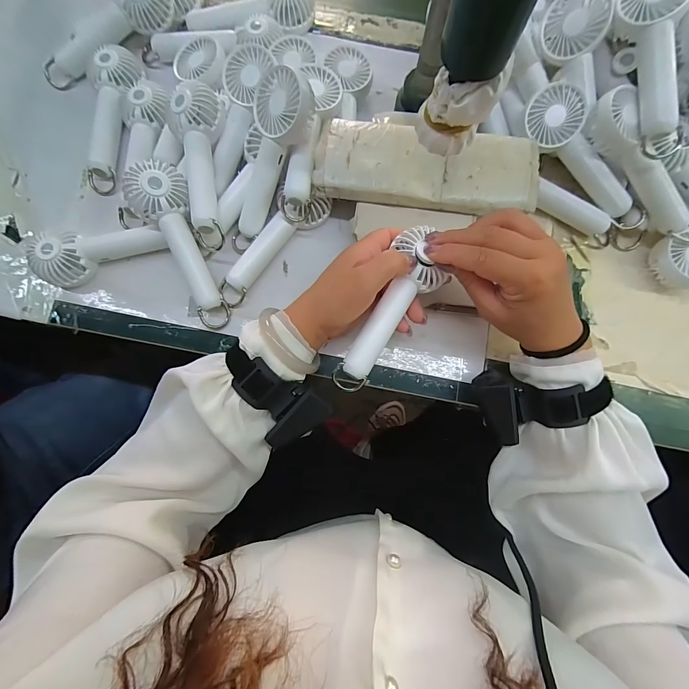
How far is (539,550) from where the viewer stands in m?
0.31

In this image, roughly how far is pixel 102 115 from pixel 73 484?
1.235 ft

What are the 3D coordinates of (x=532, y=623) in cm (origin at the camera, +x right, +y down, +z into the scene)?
(12.0, 17.9, 21.3)

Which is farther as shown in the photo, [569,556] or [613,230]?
[613,230]

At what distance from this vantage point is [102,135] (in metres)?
0.36

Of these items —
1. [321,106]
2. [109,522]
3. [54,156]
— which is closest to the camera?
[109,522]

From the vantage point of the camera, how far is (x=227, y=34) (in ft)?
1.21

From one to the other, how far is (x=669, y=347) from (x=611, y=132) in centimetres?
22.2

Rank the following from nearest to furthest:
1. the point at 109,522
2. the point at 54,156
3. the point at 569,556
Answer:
the point at 109,522, the point at 569,556, the point at 54,156

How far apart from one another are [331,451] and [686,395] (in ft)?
1.38

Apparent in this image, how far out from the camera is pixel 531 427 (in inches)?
12.07

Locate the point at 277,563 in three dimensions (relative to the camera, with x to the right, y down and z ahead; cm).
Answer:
(-4.4, 14.5, 22.2)

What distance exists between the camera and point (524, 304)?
24.8 centimetres

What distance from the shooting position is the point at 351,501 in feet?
1.68

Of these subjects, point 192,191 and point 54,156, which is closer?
point 192,191

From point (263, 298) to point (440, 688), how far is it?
1.064 ft

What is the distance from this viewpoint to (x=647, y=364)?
34.3cm

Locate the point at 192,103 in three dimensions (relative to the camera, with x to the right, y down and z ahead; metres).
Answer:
(-0.146, -0.231, 0.319)

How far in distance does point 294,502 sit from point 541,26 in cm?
61.2

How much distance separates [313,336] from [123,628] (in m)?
0.21

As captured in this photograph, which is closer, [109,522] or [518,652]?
[518,652]

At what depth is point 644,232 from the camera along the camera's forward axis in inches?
13.93

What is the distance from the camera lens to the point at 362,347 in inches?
11.27
